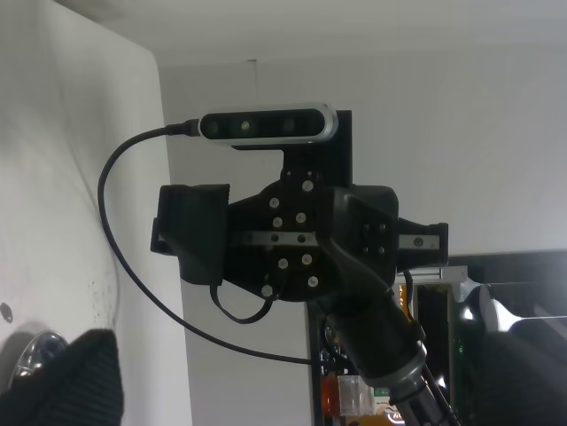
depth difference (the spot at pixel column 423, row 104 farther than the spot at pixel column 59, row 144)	31.3 cm
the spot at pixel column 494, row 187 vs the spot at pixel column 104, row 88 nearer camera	the spot at pixel column 104, row 88
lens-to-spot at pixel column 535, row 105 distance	74.8 cm
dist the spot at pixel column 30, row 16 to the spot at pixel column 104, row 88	13.5 cm
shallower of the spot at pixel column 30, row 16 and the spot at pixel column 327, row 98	the spot at pixel column 30, row 16
